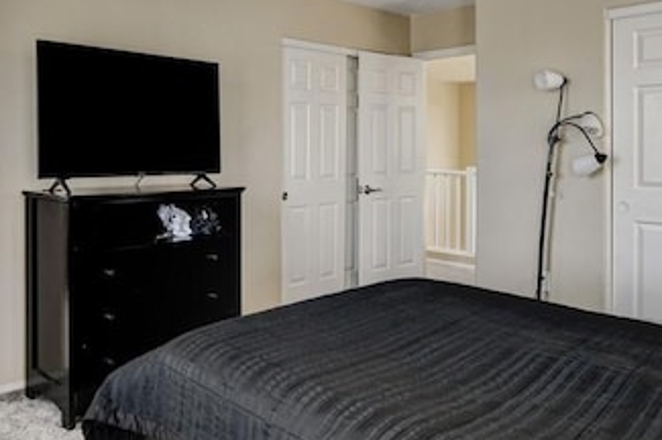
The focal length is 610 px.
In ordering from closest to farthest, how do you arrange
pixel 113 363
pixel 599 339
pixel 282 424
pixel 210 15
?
pixel 282 424, pixel 599 339, pixel 113 363, pixel 210 15

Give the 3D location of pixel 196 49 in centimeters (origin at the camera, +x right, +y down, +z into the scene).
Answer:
(-87, -110, 378)

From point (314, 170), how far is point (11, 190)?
238 centimetres

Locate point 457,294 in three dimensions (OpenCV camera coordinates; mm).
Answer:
(505, 302, 2777)

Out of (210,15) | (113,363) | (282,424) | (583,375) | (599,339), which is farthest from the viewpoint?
(210,15)

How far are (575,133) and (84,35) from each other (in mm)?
3079

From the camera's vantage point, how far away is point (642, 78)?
13.0ft

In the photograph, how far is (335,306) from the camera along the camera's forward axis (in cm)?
244

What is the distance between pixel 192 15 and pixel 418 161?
8.64 feet

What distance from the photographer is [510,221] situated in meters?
4.48

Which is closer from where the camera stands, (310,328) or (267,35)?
(310,328)

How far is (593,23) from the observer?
13.3 feet

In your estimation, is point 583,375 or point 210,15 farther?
point 210,15

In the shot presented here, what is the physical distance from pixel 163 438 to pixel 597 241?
3186mm

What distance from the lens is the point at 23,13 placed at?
9.49 ft

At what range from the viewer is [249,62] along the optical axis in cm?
414

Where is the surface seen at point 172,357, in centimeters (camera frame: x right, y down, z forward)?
(-50, 43, 187)

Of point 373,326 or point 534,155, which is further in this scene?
point 534,155

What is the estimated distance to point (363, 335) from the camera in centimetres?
214

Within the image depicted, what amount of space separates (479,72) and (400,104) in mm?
1002

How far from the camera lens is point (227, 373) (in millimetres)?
1752

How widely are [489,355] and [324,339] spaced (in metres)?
0.50

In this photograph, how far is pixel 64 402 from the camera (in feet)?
8.91
